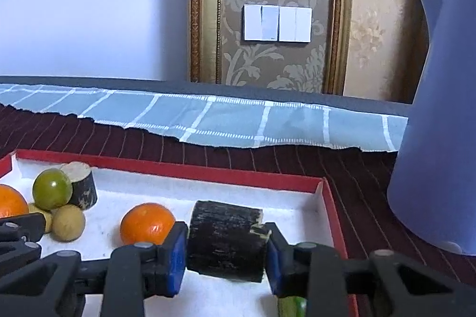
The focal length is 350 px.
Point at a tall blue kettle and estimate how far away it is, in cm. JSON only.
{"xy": [471, 164], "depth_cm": 23.0}
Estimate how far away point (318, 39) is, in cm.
86.8
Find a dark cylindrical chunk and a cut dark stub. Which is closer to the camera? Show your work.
Dark cylindrical chunk: at (229, 237), depth: about 12.5 cm
Cut dark stub: at (79, 173), depth: about 29.3 cm
Depths: 12.5 < 29.3
Closer to the camera: dark cylindrical chunk
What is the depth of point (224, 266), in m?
0.125
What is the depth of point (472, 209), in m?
0.235
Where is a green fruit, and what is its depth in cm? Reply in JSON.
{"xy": [52, 188], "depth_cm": 25.4}
